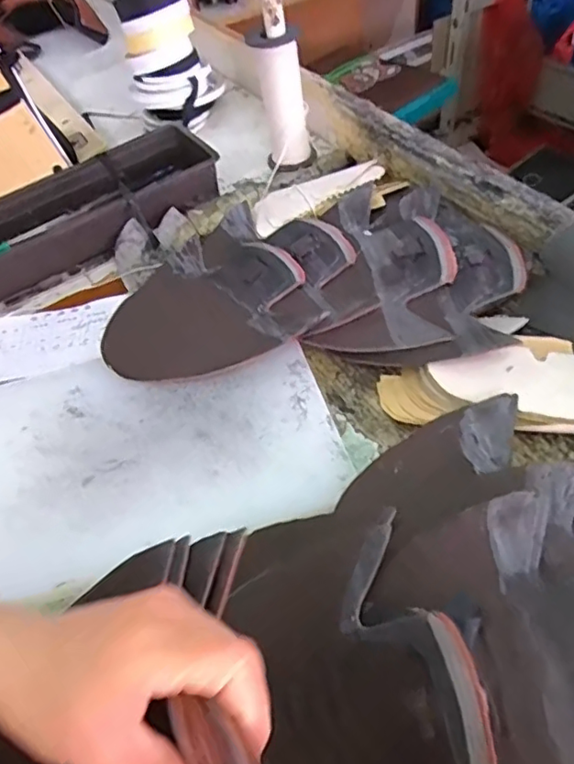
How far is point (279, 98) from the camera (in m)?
0.614
